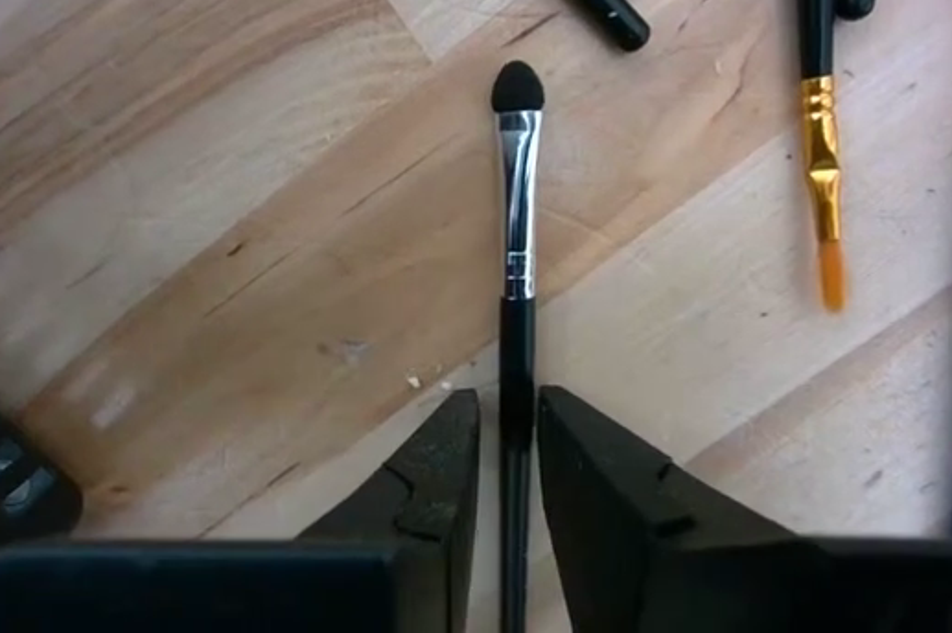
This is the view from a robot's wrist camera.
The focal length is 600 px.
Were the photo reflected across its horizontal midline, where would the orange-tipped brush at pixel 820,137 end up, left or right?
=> right
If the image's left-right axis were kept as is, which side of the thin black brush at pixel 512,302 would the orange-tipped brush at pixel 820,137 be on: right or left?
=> right
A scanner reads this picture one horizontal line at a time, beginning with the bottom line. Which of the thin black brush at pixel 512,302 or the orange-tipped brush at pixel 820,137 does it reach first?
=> the thin black brush
